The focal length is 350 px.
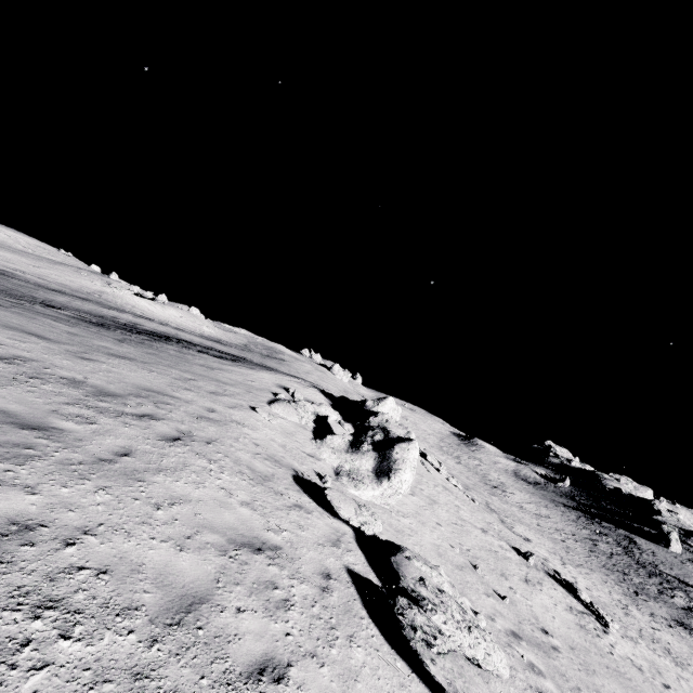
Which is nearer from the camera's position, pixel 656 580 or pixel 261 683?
pixel 261 683

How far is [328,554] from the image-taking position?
22.1 feet

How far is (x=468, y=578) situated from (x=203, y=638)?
33.7 ft

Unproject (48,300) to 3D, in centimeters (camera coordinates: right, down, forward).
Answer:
(-1746, -269, 2028)

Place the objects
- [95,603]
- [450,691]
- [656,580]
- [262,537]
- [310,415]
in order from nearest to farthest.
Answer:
[95,603], [450,691], [262,537], [310,415], [656,580]

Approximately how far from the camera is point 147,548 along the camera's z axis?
4.43m

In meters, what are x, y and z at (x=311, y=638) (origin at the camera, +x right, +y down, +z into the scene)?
(-0.47, 3.87, 4.59)

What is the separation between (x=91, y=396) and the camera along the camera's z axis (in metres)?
7.64

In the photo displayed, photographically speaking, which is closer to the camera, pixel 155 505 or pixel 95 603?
pixel 95 603

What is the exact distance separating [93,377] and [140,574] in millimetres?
6452

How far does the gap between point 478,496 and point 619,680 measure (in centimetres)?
2752

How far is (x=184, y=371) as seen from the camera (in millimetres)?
13172

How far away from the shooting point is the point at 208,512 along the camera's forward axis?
5738 mm

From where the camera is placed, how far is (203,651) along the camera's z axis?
3.66m

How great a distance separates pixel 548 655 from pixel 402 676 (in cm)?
768

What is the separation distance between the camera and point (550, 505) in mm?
60812

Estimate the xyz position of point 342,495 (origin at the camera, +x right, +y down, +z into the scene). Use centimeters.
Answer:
(-10, 378, 880)

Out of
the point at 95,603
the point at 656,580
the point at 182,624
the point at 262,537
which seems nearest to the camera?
the point at 95,603

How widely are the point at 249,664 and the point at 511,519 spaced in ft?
130

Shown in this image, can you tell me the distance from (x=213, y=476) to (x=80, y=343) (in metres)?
7.71

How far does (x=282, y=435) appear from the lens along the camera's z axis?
11.8 meters

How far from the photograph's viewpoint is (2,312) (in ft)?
36.4

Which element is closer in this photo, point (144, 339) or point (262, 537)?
point (262, 537)
